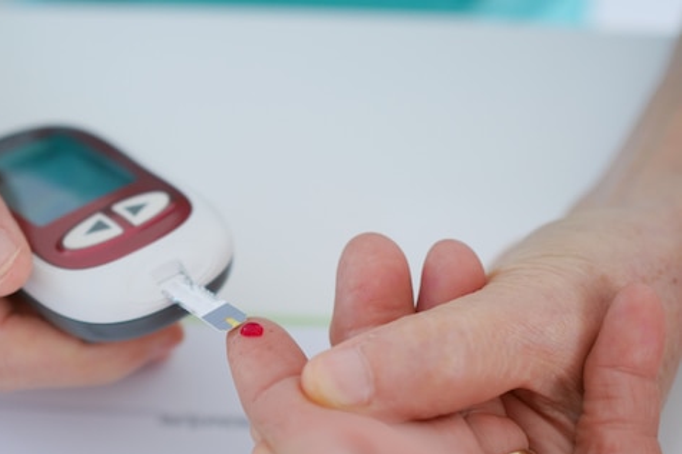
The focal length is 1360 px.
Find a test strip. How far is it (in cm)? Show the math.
Position in the image: (198, 298)
Opposite edges: (156, 271), (237, 325)
Apparent span = √((237 - 156)² + (325 - 271)²) = 97 px
Real span ≈ 2.3 cm
Distance from the camera = focal length × real span / apparent span = 1360 × 2.3 / 97 = 32.2 cm
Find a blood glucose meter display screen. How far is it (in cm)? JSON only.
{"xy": [55, 178], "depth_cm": 37.7}
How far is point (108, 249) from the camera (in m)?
0.340
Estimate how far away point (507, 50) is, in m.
0.482
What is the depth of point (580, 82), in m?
0.467
